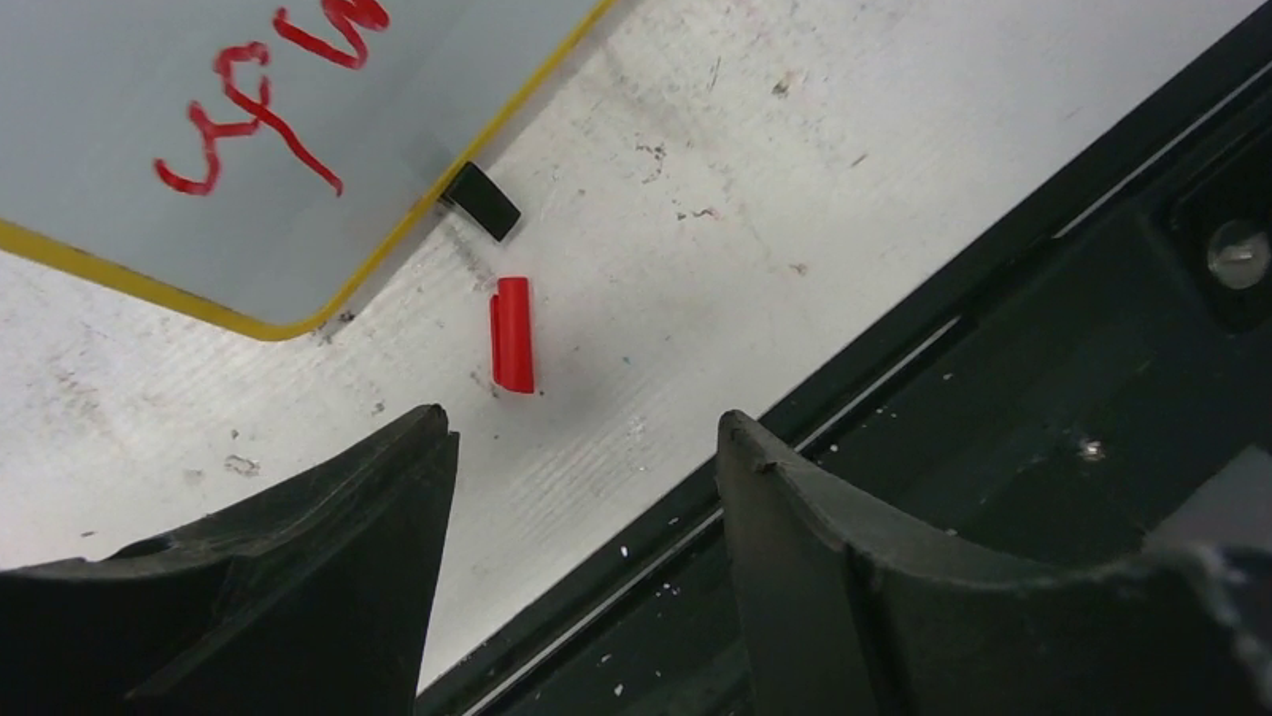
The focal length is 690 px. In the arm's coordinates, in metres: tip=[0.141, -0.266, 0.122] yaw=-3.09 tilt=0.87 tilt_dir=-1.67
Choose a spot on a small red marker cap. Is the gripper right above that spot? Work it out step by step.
Small red marker cap: pixel (512, 319)
Spot straight below the gripper: (539, 380)
Error right in the picture ≈ -0.011 m
Error up in the picture ≈ 0.022 m
Picture right, in the arm's axes = (cos(yaw), sin(yaw)) = (cos(-3.09), sin(-3.09)) = (-0.999, -0.052)
Picture up, in the arm's axes = (-sin(yaw), cos(yaw)) = (0.052, -0.999)
Move = error right · picture right + error up · picture up = -0.011 · (-0.999, -0.052) + 0.022 · (0.052, -0.999) = (0.012, -0.021) m
Target = tip + move = (0.141, -0.266) + (0.012, -0.021) = (0.153, -0.287) m
Length of the move = √(0.012² + (-0.021)²) = 0.024 m
Lined up (within 0.02 m)? 0.024 ≥ 0.02, so no
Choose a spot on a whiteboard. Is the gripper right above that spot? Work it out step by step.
Whiteboard: pixel (218, 113)
Spot straight below the gripper: (539, 380)
Error right in the picture ≈ -0.080 m
Error up in the picture ≈ 0.067 m
Picture right, in the arm's axes = (cos(yaw), sin(yaw)) = (cos(-3.09), sin(-3.09)) = (-0.999, -0.052)
Picture up, in the arm's axes = (-sin(yaw), cos(yaw)) = (0.052, -0.999)
Move = error right · picture right + error up · picture up = -0.080 · (-0.999, -0.052) + 0.067 · (0.052, -0.999) = (0.083, -0.063) m
Target = tip + move = (0.141, -0.266) + (0.083, -0.063) = (0.224, -0.329) m
Length of the move = √(0.083² + (-0.063)²) = 0.104 m
Lined up (within 0.02 m)? 0.104 ≥ 0.02, so no
